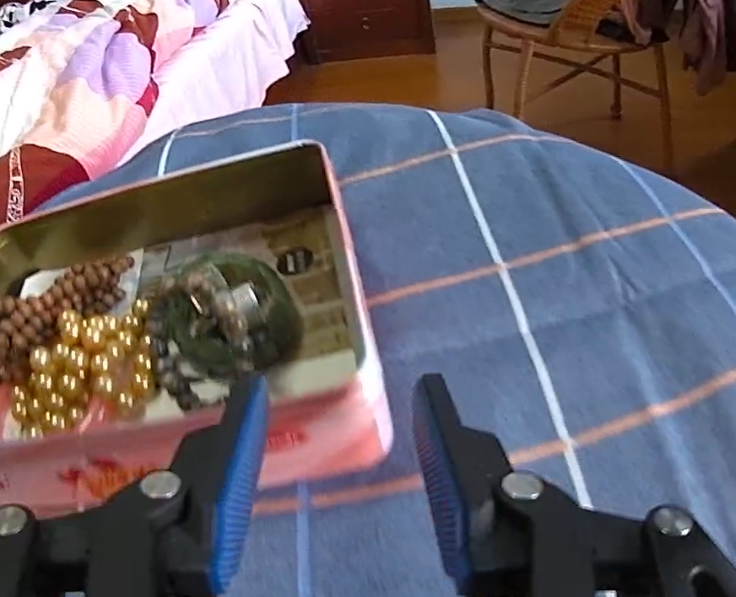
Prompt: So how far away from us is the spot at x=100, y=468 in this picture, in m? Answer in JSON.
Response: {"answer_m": 0.152}

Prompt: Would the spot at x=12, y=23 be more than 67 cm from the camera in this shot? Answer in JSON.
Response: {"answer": true}

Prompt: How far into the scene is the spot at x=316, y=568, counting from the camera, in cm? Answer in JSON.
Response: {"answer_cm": 14.9}

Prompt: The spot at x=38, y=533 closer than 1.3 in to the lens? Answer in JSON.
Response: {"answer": false}

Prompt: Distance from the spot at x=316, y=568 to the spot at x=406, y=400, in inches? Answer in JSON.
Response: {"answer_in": 2.7}

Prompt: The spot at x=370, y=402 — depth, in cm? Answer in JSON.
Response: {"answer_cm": 15.2}

